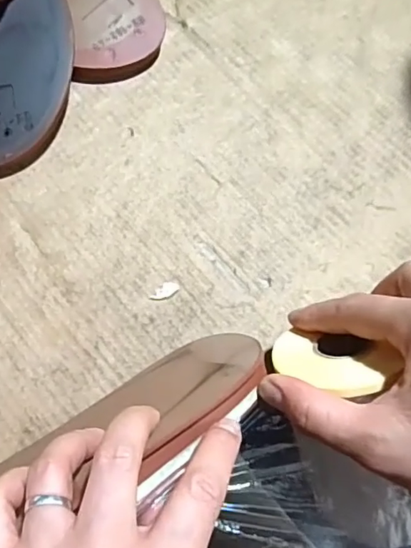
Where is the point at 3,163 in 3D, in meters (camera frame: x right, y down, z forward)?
(-0.138, -0.074, 0.329)

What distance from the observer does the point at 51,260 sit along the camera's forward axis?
0.325 meters

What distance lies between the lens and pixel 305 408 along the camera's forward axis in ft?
0.751

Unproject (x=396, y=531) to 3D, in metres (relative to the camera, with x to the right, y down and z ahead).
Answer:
(0.092, 0.128, 0.267)

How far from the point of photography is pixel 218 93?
382mm

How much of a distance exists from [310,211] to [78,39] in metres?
0.205

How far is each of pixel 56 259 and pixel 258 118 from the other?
0.580 ft

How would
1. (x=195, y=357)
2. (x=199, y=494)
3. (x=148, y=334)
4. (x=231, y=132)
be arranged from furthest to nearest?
1. (x=231, y=132)
2. (x=148, y=334)
3. (x=195, y=357)
4. (x=199, y=494)

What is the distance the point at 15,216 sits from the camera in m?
0.330

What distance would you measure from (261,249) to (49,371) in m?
0.159

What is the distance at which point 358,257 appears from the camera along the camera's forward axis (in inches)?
13.92

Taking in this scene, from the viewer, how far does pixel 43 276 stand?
1.052 feet

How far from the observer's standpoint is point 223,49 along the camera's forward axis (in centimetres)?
39.5

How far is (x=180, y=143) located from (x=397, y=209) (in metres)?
0.153

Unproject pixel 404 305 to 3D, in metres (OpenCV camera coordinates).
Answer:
(0.079, 0.013, 0.225)

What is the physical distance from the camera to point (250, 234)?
1.148 ft

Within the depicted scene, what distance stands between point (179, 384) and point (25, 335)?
111 mm

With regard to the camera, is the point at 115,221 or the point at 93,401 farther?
the point at 115,221

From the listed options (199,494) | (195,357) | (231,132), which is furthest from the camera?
(231,132)

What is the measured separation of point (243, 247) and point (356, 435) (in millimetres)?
158

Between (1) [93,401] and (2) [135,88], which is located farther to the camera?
(2) [135,88]

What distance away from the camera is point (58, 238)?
0.330 m

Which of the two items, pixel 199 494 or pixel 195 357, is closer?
pixel 199 494
